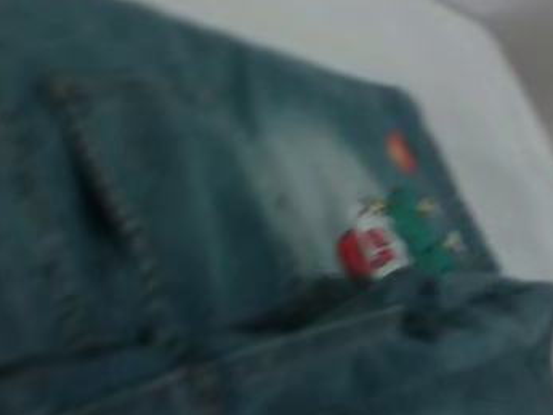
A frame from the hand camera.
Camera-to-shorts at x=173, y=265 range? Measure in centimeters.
Around 36.6 centimetres
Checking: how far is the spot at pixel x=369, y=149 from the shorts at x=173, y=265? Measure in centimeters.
Around 26.5 centimetres
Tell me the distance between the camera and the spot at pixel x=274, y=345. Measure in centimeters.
Around 36.3 centimetres
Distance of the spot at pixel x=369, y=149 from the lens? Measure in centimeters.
Around 60.7 centimetres
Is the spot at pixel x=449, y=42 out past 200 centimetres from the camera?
No
